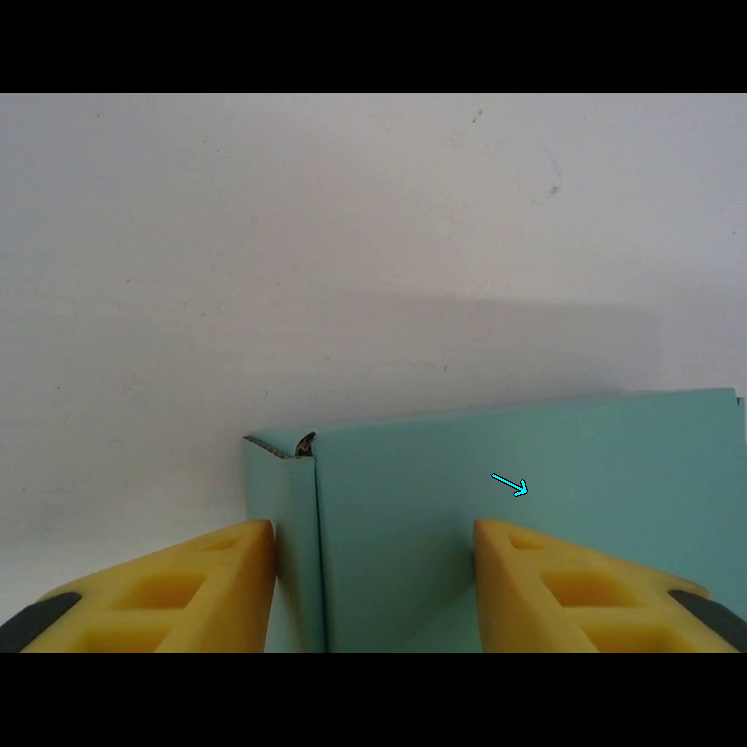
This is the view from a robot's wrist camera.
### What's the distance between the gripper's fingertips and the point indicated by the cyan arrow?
It's 0.033 meters.

